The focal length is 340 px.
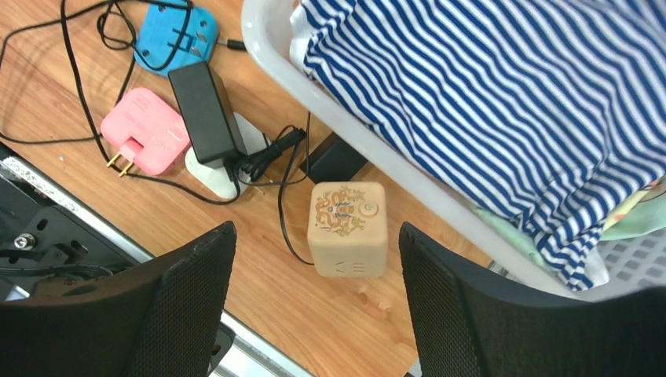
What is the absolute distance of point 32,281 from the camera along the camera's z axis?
0.285 metres

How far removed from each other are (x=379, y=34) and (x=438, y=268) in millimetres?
223

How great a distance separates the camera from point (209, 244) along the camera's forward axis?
0.119m

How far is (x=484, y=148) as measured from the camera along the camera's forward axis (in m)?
0.276

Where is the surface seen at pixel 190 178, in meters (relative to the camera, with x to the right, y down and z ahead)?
(-0.124, -0.007, 0.299)

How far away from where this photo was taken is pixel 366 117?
252mm

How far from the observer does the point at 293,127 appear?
305mm

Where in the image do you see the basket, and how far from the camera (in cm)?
(377, 157), 20.8 cm

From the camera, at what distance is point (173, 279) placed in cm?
9.1

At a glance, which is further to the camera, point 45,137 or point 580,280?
point 45,137

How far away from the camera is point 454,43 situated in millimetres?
271

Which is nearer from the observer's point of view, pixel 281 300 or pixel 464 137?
pixel 464 137

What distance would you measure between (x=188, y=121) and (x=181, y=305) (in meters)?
0.175

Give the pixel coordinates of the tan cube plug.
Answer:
(346, 228)

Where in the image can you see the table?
(102, 196)

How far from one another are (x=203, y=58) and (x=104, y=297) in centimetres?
26.1

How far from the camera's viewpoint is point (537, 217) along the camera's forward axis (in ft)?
0.914

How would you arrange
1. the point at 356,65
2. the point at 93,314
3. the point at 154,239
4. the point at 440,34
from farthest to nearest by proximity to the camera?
1. the point at 154,239
2. the point at 440,34
3. the point at 356,65
4. the point at 93,314

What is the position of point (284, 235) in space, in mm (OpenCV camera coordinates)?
(-38, 41, 286)

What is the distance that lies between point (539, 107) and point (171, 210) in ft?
1.061
